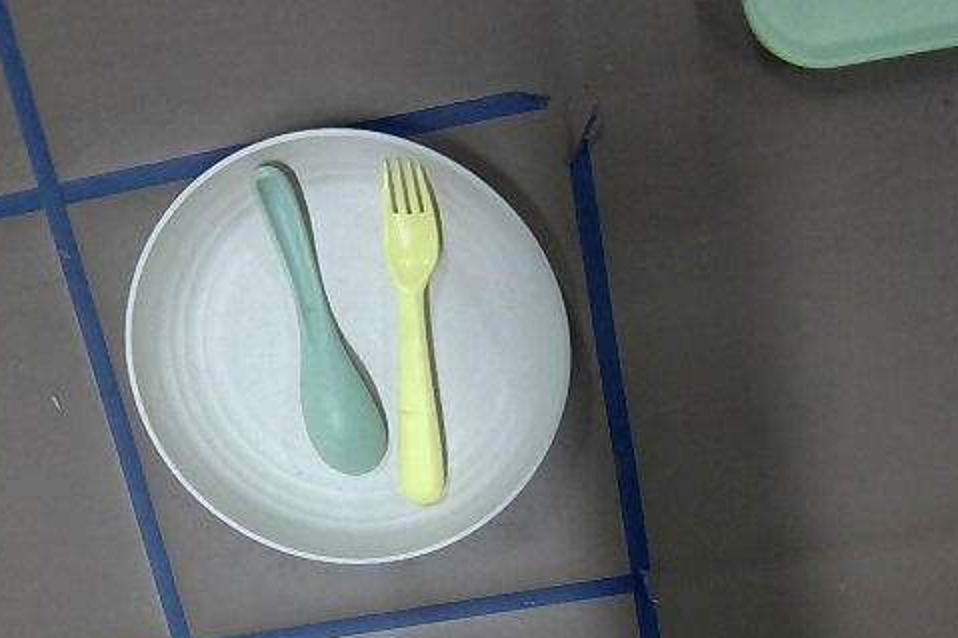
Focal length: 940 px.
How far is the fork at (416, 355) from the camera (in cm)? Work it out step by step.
Real size ≈ 15.9 cm
Opposite edges: (408, 160), (423, 503)
Size in the image = sqrt((423 - 408)^2 + (503 - 160)^2) = 343 px
Distance from the camera = focal length * real size / size in the image = 940 * 15.9 / 343 = 43.6 cm
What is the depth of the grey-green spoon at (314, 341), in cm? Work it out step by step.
Real size ≈ 14.7 cm
Opposite edges: (252, 177), (364, 473)
Size in the image = sqrt((364 - 252)^2 + (473 - 177)^2) = 316 px
Distance from the camera = focal length * real size / size in the image = 940 * 14.7 / 316 = 43.7 cm
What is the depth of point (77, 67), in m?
0.411
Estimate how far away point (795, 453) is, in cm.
45.3
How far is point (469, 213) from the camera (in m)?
0.415
